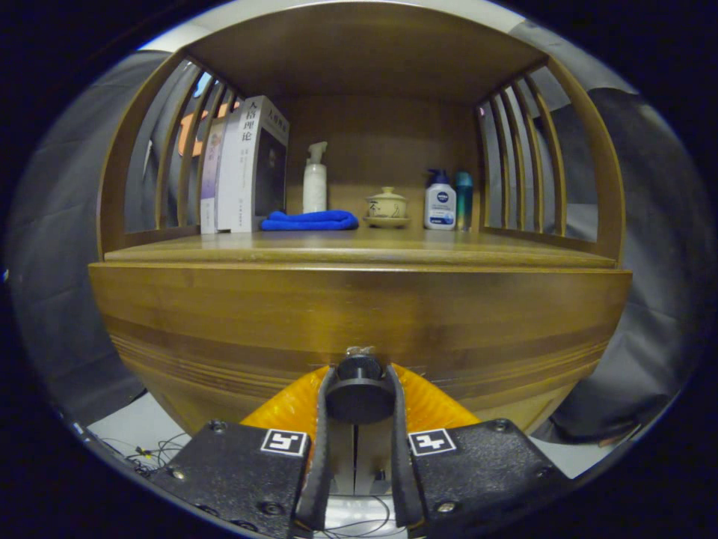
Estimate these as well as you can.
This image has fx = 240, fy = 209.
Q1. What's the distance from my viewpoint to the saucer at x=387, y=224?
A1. Around 0.402 metres.

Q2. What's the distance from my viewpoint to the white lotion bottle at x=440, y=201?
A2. Around 0.430 metres.

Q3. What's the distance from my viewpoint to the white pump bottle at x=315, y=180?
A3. Around 0.413 metres.

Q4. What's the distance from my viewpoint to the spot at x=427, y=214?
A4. Around 0.446 metres.

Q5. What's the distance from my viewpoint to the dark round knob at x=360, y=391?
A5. Around 0.104 metres.

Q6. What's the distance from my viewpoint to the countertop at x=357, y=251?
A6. Around 0.149 metres.

